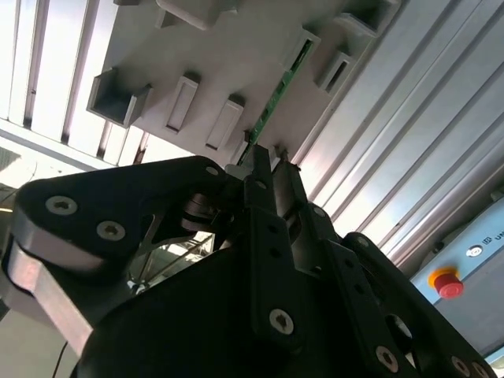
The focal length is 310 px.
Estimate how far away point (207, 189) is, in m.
0.115
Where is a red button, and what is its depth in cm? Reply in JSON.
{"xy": [449, 287], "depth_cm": 35.8}
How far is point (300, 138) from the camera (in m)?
0.324
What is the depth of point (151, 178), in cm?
9.7
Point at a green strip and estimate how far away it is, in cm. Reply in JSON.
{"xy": [289, 75], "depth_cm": 27.6}
